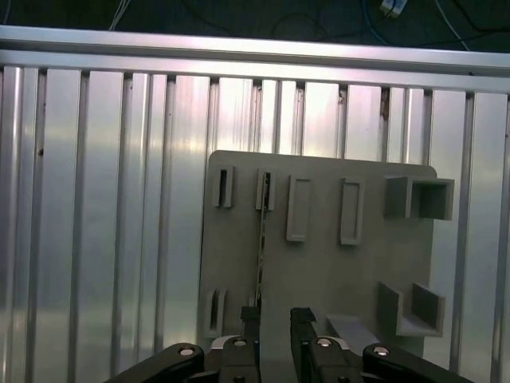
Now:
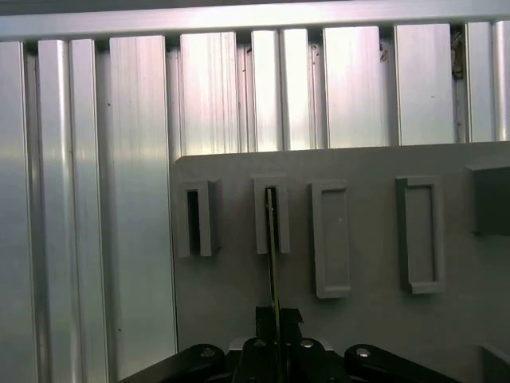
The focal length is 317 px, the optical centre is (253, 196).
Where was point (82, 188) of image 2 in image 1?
[151, 164]
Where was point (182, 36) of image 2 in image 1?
[221, 78]
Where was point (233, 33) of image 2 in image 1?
[251, 80]
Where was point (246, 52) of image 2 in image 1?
[258, 90]
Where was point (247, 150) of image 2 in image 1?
[253, 150]
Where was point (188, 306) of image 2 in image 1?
[210, 239]
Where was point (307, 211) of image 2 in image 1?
[285, 189]
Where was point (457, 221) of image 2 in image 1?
[373, 204]
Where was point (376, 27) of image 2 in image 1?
[337, 84]
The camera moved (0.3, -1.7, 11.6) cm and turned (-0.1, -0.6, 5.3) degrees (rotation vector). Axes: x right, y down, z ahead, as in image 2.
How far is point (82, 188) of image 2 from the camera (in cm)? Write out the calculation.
Same point in image 1: (151, 164)
Lens distortion: small
With the camera's turn undone = (151, 164) rotated by (0.1, 0.6, -5.3) degrees = (152, 173)
Shift in x = 152 − 82 = 70 px
Pixels from centre = 152 − 253 = -101 px
Depth = (focal length × move right − pixels from centre × move ahead) ÷ shift = (317 × 0.3 − (-101) × 11.6) ÷ 70 = (95.1 − (-1171.6)) ÷ 70 = 1266.7 ÷ 70 = 18.1 cm
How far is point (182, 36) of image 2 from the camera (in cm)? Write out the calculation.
Same point in image 1: (221, 78)
Lens distortion: small
With the camera's turn undone = (221, 78) rotated by (0.1, 0.6, -5.3) degrees = (214, 81)
Shift in y = 81 − 36 = 45 px
Pixels from centre = 81 − 196 = -115 px
Depth = (focal length × move down − pixels from centre × move ahead) ÷ shift = (317 × (-1.7) − (-115) × 11.6) ÷ 45 = (-538.9 − (-1334)) ÷ 45 = 795.1 ÷ 45 = 17.7 cm
